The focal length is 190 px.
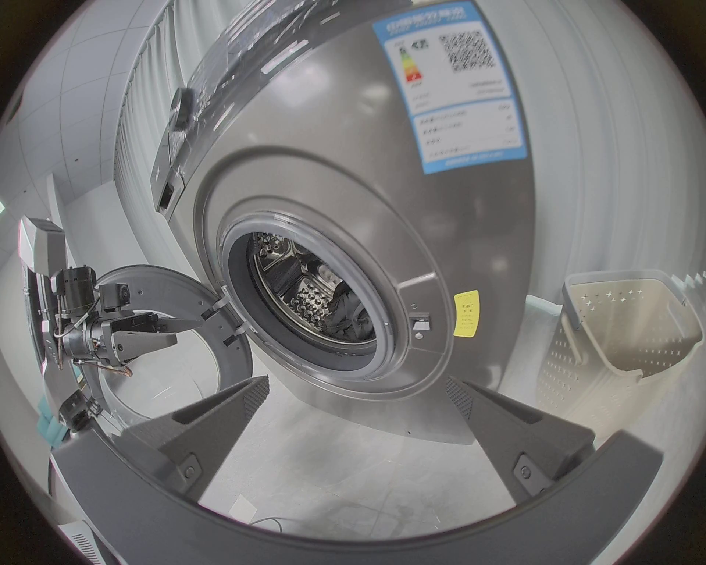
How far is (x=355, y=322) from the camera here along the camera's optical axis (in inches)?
16.01

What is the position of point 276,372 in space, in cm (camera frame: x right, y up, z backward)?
(-23.1, -27.2, -52.6)

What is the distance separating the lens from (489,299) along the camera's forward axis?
13.7 centimetres

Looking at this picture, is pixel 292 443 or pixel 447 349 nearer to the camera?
pixel 447 349

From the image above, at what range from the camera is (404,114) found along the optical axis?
9.1 cm

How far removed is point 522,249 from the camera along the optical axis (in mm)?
106

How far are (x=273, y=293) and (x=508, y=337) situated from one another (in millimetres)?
443

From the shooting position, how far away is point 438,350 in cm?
19.8

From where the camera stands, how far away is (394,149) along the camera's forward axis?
0.11m

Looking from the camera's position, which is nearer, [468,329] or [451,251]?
[451,251]

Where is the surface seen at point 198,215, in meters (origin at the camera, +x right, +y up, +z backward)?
(-0.251, 0.109, -0.247)

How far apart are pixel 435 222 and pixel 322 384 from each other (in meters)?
0.42

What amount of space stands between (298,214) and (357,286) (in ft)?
0.30

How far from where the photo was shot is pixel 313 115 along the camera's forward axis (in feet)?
0.36

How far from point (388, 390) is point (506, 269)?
0.917 ft

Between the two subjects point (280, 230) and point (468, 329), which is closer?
point (468, 329)

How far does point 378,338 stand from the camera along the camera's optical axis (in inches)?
9.09
